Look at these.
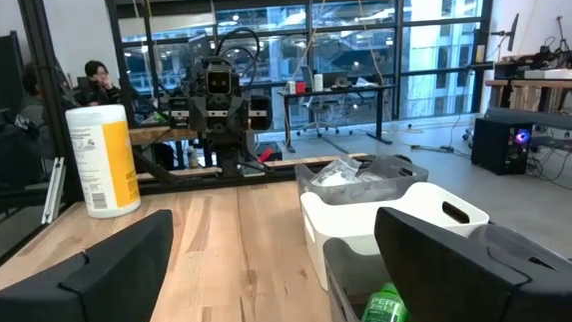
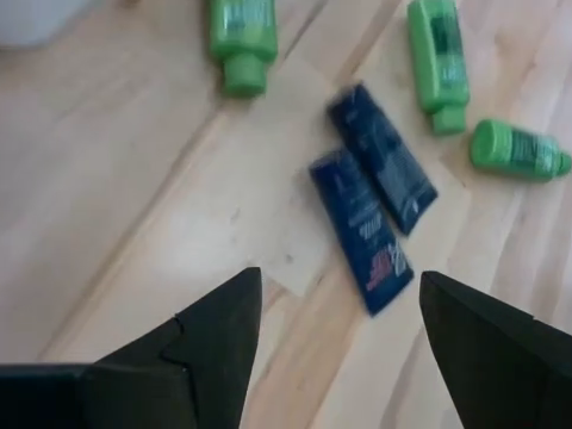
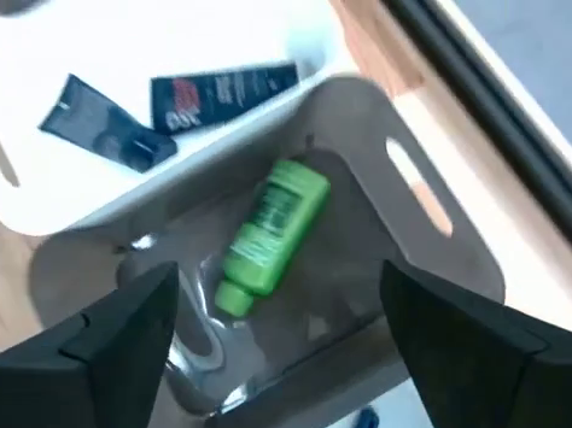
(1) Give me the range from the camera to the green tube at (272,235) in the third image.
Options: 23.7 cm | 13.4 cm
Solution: 23.7 cm
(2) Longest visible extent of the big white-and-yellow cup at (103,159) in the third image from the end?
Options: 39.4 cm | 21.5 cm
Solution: 21.5 cm
